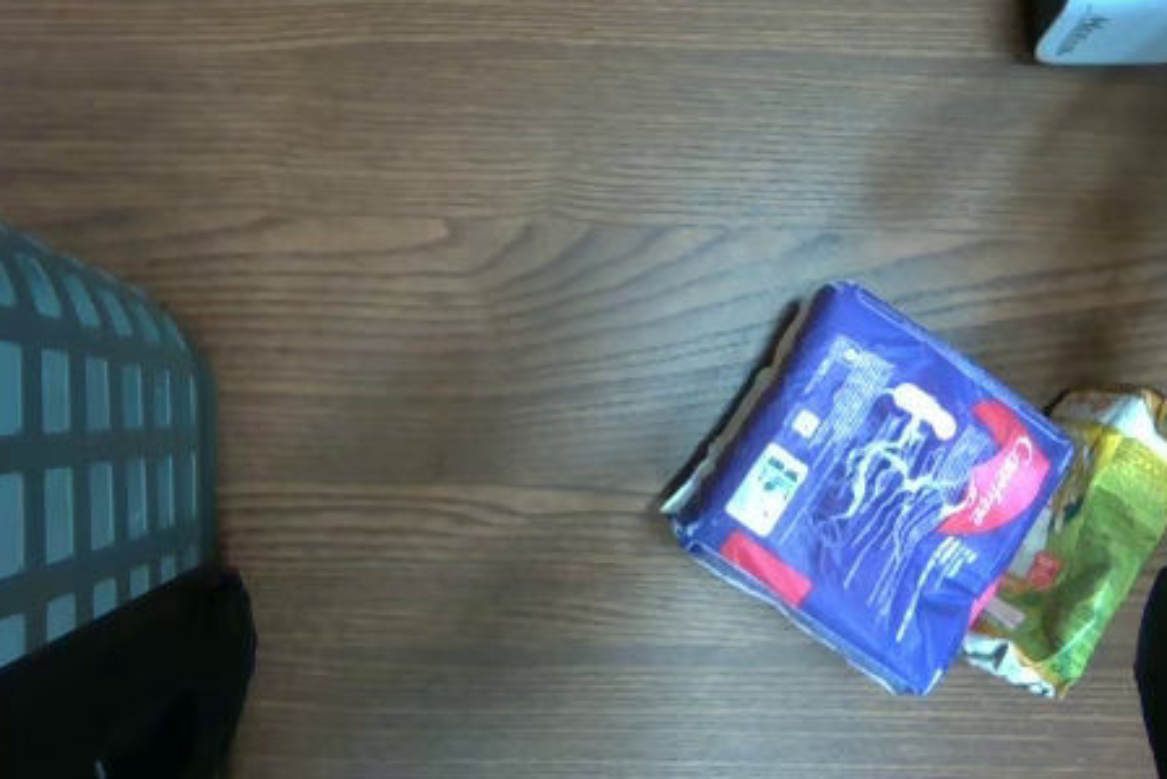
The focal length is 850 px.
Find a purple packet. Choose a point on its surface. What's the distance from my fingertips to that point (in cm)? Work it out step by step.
Where the fingertips would meet: at (674, 612), depth ≈ 9.5 cm
Purple packet: at (860, 501), depth ≈ 33.7 cm
Forward = object depth − fingertip depth = 33.7 − 9.5 = 24.2 cm
Right of the fingertips ≈ 7.2 cm
Down from the fingertips ≈ 4.1 cm
Straight-line distance = √(forward² + right² + down²) = √(24.2² + 7.2² + 4.1²) = 25.6 cm
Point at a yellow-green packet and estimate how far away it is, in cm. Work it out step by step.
Pixel: (1097, 532)
Edge pixels: (1016, 680), (1143, 389)
Size in the image = √((1143 − 1016)² + (680 − 389)²) = 318 px
Actual size ≈ 13.3 cm
Depth = focal length × actual size / size in the image = 850 × 13.3 / 318 = 35.6 cm
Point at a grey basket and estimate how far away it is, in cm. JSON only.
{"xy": [27, 376], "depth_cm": 23.1}
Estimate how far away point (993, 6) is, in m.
0.431
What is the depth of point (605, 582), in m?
0.387
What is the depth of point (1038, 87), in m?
0.428
